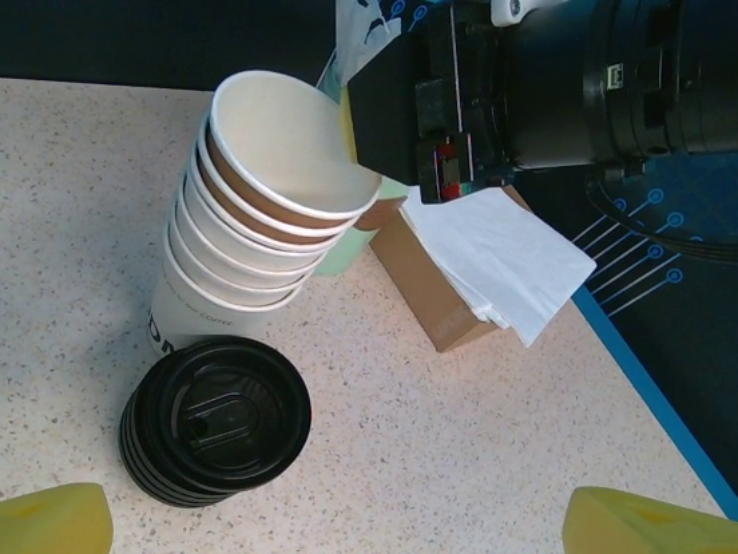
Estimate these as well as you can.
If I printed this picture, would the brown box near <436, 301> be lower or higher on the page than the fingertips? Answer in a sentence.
The brown box near <436, 301> is higher in the picture.

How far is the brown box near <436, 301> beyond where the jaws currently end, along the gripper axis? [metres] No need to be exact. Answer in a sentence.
Along the tool axis, the brown box near <436, 301> sits beyond the tool tip by 0.37 metres.

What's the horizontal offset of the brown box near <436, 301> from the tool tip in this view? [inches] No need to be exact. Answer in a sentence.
To line the gripper up with the brown box near <436, 301>, it needs to move 4 inches right.

